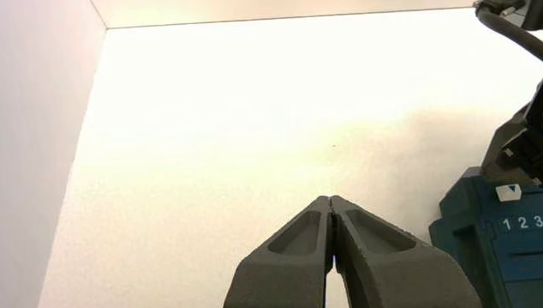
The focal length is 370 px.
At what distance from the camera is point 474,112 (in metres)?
0.471

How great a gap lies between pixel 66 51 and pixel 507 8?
50.3cm

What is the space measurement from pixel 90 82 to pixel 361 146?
1.298 ft

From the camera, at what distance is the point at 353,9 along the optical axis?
57.3 cm

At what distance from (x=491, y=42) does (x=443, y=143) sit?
20.4 cm

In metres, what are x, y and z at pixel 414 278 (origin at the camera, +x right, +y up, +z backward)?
(0.030, -0.026, -0.076)

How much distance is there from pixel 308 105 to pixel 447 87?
0.196m

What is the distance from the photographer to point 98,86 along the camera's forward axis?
561 mm

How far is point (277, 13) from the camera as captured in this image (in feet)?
1.910

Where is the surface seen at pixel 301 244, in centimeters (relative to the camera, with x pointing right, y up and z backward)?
(0.8, -2.3, -9.5)

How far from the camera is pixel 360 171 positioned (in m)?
0.452

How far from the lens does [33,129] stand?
435mm

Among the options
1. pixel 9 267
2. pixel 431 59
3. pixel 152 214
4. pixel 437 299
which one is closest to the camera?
pixel 437 299

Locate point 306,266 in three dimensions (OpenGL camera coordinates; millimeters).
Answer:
(8, -25, -84)

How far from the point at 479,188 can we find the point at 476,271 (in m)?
0.076

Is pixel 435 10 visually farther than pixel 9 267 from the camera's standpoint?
Yes

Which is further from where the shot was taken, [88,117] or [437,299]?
[88,117]

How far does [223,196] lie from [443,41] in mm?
395

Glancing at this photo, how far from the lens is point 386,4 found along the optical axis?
0.563 m

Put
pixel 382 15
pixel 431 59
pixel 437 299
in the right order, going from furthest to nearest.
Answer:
pixel 382 15 > pixel 431 59 > pixel 437 299

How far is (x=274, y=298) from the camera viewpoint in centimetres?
7.2

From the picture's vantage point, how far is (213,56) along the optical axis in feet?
1.860

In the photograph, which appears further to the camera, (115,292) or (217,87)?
(217,87)
